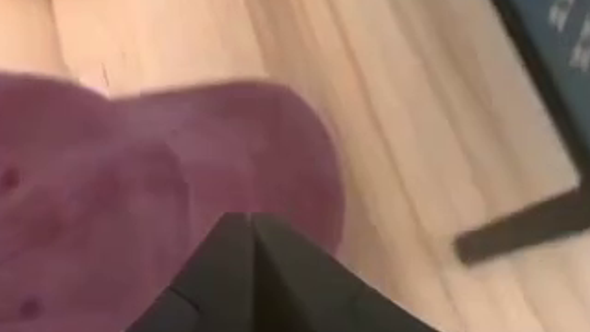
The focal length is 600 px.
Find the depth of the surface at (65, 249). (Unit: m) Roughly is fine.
About 0.24 meters.

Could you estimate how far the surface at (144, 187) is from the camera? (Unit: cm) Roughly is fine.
About 25 centimeters.

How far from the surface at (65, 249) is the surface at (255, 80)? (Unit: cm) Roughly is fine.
About 13 centimeters.

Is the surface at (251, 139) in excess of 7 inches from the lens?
Yes.

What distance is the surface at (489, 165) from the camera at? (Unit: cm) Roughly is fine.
About 35 centimeters.

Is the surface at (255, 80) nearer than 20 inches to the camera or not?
Yes.

